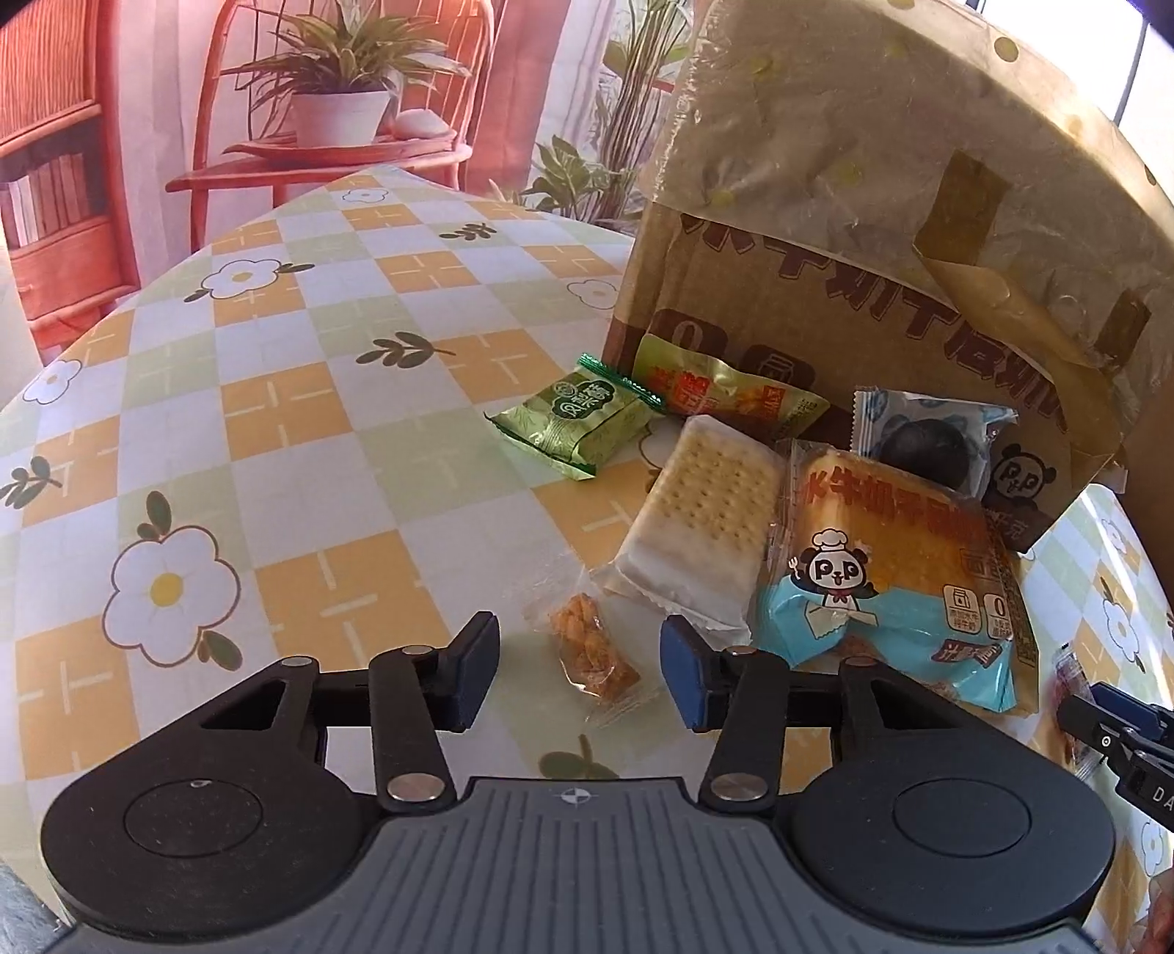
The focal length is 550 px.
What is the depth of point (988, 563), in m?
0.17
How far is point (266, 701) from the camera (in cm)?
8.1
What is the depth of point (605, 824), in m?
0.05
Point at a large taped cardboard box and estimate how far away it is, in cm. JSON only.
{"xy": [881, 221], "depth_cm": 17.3}
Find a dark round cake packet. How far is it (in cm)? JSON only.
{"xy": [929, 441], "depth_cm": 21.4}
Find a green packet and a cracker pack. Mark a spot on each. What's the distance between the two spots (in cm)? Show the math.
Green packet: at (577, 423), depth ≈ 22.0 cm
Cracker pack: at (698, 522), depth ≈ 19.7 cm
Gap across the image ≈ 5.9 cm
Depth gap = 22.0 - 19.7 = 2.3 cm
Total distance = sqrt(gap across the image^2 + depth gap^2) = sqrt(5.9^2 + 2.3^2) = 6.3 cm
